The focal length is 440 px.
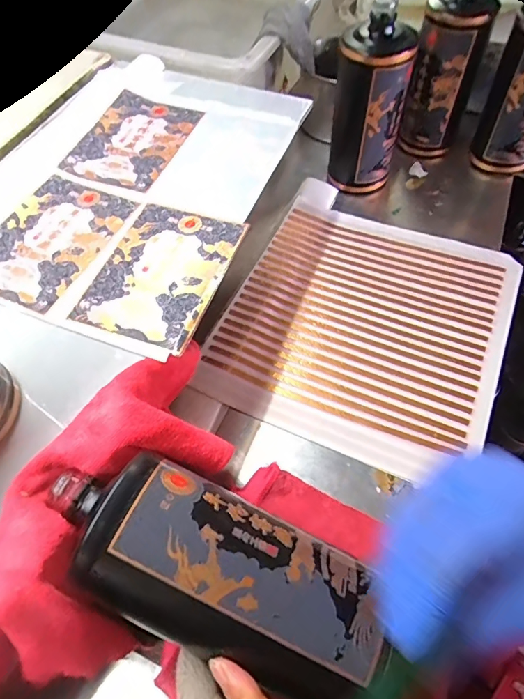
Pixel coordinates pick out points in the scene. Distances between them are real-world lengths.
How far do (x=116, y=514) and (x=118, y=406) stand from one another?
0.071 meters

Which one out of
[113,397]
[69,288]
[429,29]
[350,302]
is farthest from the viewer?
[429,29]

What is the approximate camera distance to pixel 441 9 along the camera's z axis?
0.567m

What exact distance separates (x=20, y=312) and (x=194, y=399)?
167mm

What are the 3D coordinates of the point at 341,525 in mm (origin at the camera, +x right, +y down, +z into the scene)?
(57, 125, 312)

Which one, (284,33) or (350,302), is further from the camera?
(284,33)

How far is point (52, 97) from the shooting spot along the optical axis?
490mm

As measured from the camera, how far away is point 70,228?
1.245ft

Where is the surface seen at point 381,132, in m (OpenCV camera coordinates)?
(0.142, -0.257, 0.528)

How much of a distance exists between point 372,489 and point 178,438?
0.184 metres

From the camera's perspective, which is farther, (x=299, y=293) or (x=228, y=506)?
(x=299, y=293)

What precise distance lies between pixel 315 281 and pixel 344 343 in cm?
9.2

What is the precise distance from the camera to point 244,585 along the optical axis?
0.686 ft

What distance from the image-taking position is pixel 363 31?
48.2 cm

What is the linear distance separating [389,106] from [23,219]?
0.407 meters

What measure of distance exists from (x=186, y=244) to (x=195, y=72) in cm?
29.7

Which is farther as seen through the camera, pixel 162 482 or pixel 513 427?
pixel 513 427

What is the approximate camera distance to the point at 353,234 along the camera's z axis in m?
0.551

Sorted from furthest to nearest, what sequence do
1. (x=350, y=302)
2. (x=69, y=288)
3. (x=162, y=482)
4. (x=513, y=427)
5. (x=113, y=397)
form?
(x=513, y=427) > (x=350, y=302) > (x=69, y=288) > (x=113, y=397) > (x=162, y=482)

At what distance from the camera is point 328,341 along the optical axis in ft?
1.498

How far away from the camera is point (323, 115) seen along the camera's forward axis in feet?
2.117

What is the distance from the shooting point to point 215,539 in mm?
216

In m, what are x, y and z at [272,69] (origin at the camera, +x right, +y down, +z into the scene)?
(0.014, -0.395, 0.625)
